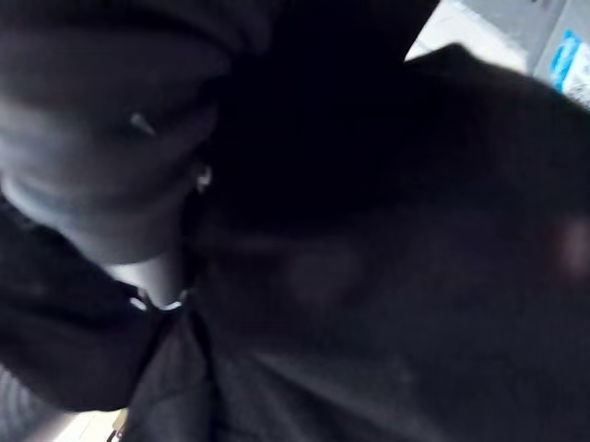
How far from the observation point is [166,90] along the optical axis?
0.069 meters

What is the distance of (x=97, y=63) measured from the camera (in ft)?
0.225

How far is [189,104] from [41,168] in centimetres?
4.3

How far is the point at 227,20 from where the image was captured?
85 millimetres

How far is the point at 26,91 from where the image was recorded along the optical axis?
78mm

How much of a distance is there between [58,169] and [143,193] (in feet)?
0.063

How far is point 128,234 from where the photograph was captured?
0.086m

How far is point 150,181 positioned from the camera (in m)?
0.080

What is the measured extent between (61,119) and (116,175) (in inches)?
1.17

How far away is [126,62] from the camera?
0.066 m

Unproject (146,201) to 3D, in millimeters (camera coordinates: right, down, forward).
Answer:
(-41, -10, 83)

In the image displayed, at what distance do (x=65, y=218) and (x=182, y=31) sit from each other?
0.056 meters

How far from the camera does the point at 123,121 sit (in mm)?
67

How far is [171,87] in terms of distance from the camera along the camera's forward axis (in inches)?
2.72

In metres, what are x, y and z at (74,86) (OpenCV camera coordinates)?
(-0.057, -0.040, 0.077)

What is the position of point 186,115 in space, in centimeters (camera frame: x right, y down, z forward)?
(-2.8, -3.3, 7.9)

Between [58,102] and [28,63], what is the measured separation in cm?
1.0

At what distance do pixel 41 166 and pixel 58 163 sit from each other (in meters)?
0.015
